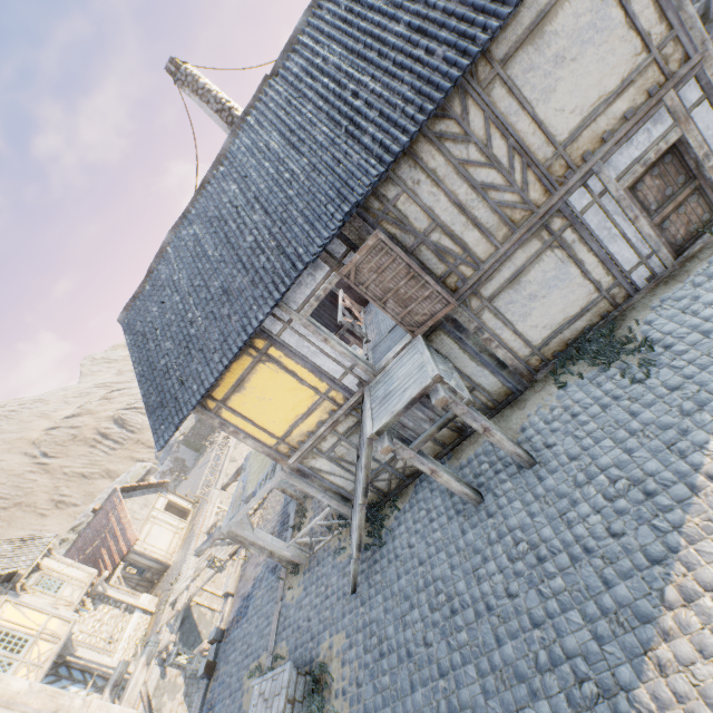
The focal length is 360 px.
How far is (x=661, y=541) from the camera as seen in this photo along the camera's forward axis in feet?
16.3

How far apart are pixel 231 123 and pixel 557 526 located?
1355cm

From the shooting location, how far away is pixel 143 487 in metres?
27.4

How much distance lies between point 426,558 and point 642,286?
7.51 meters

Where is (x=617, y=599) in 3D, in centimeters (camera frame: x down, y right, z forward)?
(339, 364, 496)

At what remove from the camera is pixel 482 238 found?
7.05m

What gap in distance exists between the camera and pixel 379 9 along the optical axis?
648 cm

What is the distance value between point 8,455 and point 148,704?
308ft

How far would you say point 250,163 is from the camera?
26.6 ft

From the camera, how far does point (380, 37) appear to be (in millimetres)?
6355

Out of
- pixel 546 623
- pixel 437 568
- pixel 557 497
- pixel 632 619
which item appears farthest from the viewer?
pixel 437 568

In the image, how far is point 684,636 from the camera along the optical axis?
427 cm

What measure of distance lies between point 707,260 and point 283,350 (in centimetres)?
871

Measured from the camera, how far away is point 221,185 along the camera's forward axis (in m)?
8.62

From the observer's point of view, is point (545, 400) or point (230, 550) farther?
point (230, 550)

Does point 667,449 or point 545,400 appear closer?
point 667,449

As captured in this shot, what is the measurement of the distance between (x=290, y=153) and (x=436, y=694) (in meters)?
10.3

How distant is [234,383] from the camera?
8.39m

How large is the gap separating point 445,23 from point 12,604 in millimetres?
24116

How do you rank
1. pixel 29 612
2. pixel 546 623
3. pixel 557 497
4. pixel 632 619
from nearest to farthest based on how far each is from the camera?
pixel 632 619 → pixel 546 623 → pixel 557 497 → pixel 29 612

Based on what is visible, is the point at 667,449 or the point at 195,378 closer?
the point at 667,449

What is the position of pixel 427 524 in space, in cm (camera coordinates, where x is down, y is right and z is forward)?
(402, 169, 854)

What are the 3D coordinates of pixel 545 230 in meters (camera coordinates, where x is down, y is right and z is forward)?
(-2.48, 3.71, 7.00)
